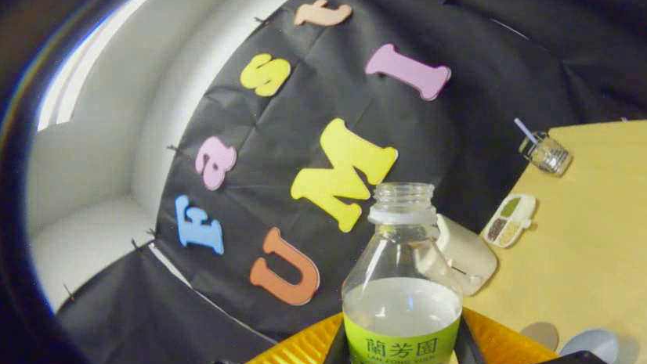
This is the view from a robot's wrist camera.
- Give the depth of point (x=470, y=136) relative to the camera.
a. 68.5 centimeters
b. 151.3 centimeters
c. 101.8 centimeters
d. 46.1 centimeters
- a
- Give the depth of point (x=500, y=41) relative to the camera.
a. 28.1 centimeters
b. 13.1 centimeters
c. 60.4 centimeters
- c
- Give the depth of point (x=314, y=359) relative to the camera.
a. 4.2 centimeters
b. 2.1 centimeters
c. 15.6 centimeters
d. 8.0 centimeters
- d
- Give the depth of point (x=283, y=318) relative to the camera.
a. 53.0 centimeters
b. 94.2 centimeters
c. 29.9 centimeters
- b
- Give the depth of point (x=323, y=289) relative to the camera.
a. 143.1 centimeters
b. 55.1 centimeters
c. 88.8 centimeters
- c
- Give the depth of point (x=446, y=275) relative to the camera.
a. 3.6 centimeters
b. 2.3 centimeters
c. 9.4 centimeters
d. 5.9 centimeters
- c
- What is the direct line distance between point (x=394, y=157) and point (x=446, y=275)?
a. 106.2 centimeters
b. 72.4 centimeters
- b
